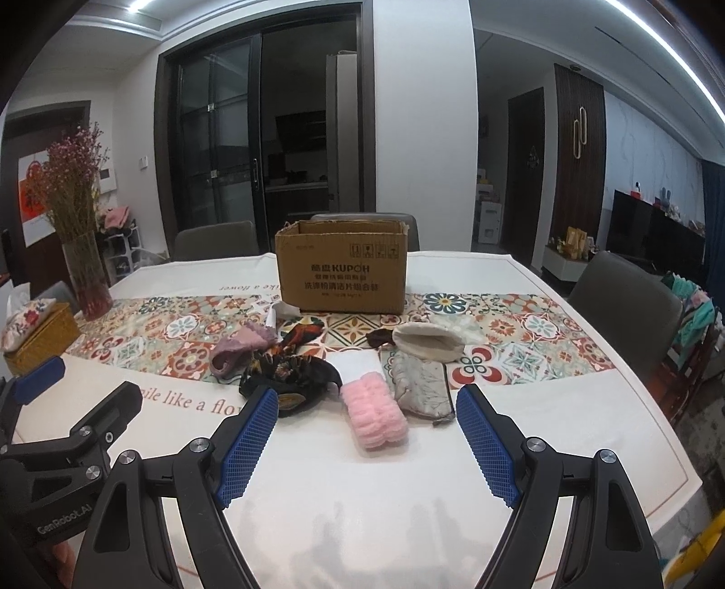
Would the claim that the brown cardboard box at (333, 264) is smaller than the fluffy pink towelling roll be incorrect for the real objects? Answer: Yes
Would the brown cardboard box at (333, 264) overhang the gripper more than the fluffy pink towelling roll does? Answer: Yes
